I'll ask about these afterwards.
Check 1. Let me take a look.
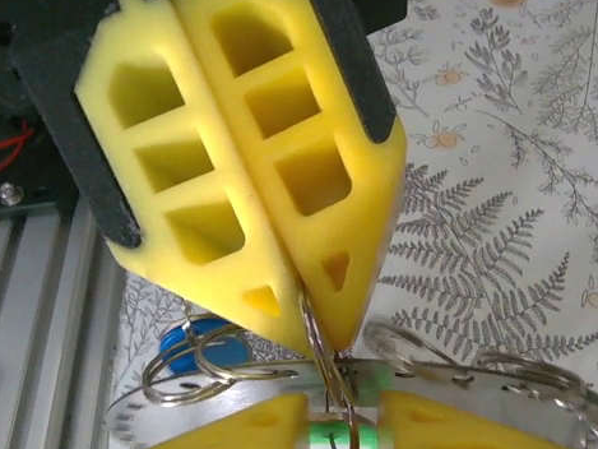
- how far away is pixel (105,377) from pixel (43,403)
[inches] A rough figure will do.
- 1 inch
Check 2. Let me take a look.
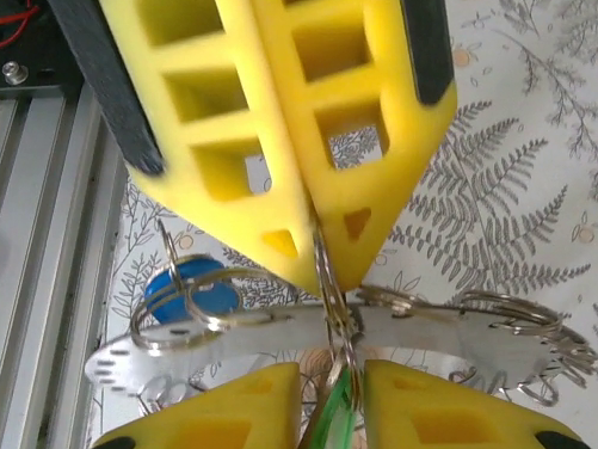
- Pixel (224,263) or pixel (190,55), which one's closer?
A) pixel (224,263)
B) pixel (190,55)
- B)
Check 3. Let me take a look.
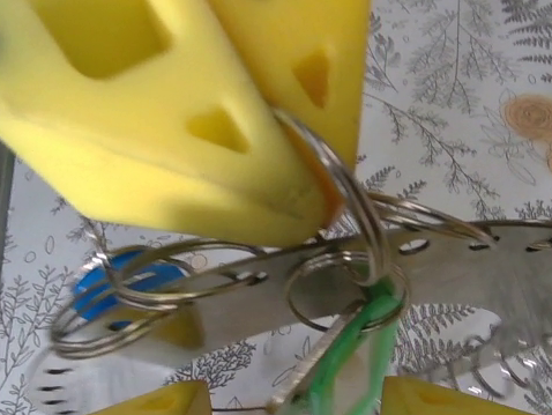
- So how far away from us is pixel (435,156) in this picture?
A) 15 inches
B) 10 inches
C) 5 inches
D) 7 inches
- B)
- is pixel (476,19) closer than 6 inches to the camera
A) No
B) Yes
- A)
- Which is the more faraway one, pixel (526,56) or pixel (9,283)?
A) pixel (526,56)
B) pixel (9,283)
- A)
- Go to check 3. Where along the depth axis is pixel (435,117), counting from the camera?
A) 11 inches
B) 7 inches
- A)
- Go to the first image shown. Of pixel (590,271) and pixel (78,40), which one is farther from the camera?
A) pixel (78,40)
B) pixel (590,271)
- B)
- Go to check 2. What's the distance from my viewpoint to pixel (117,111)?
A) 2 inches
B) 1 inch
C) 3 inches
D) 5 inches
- C)
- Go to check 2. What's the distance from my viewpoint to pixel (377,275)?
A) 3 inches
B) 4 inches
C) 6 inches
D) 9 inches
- D)
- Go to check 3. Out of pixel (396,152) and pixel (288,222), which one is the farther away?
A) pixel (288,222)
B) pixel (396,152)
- B)
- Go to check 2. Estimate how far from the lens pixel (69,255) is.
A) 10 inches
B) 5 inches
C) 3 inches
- A)
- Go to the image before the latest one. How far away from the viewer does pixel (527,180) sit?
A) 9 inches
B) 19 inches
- A)
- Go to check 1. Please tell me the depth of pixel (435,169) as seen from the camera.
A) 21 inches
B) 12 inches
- B)
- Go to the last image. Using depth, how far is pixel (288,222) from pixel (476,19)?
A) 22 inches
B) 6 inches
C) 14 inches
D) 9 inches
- C)
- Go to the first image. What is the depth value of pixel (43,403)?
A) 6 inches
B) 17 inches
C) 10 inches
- C)
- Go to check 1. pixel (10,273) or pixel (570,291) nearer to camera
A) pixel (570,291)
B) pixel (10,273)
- A)
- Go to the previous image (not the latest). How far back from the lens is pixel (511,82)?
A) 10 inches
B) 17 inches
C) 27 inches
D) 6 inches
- A)
